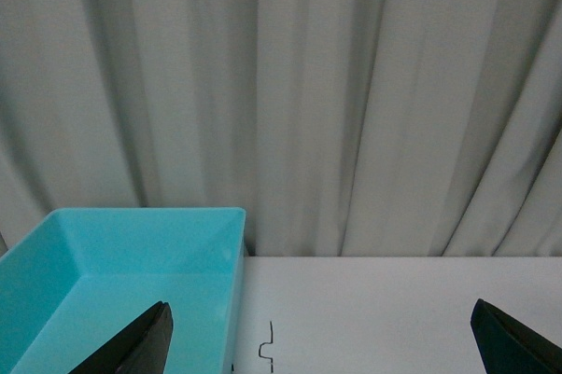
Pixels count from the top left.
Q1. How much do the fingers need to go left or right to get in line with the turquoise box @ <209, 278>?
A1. 106 mm left

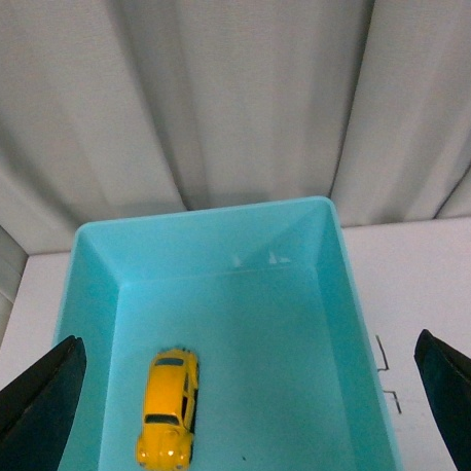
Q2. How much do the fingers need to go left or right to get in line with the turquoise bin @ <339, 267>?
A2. 103 mm right

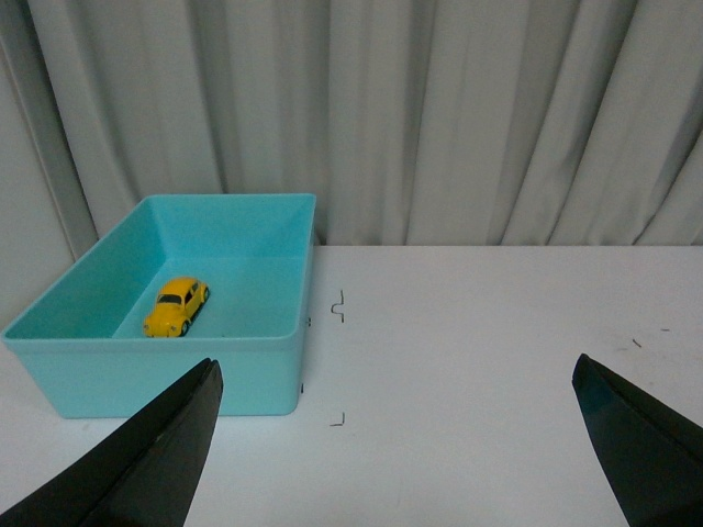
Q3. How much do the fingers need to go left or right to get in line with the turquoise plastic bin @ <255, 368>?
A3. 89 mm left

